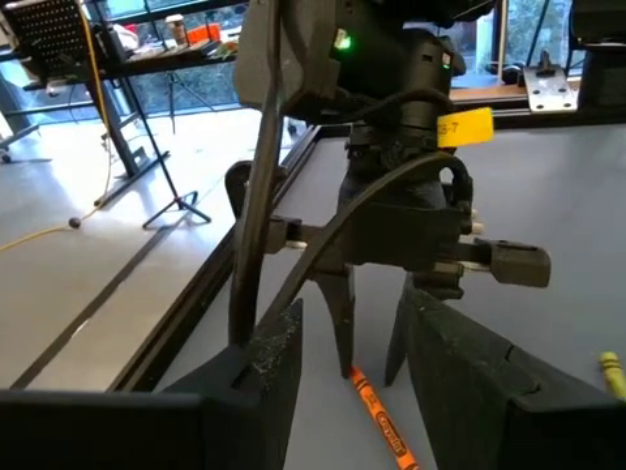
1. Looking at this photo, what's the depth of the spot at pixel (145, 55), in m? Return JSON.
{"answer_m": 2.02}
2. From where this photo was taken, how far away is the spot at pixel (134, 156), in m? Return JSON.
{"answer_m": 2.93}
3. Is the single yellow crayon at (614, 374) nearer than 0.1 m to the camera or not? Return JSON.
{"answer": false}
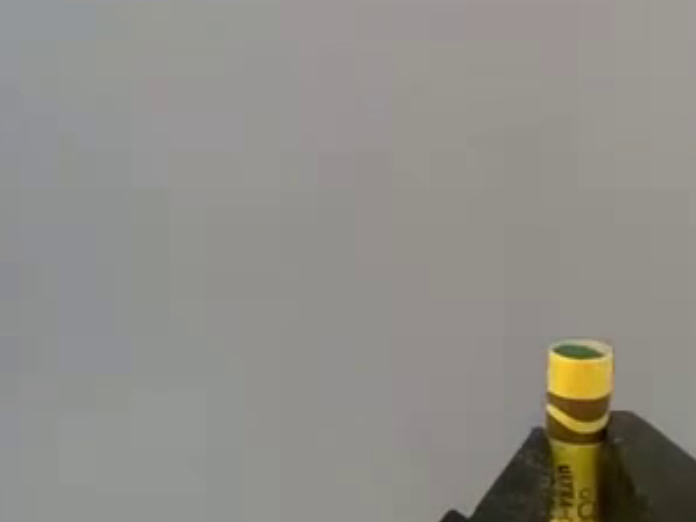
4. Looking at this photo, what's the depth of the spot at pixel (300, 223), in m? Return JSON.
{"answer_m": 0.14}
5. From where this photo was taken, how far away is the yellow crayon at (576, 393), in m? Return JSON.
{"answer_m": 0.09}
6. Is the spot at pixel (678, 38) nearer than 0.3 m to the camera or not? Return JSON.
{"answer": true}
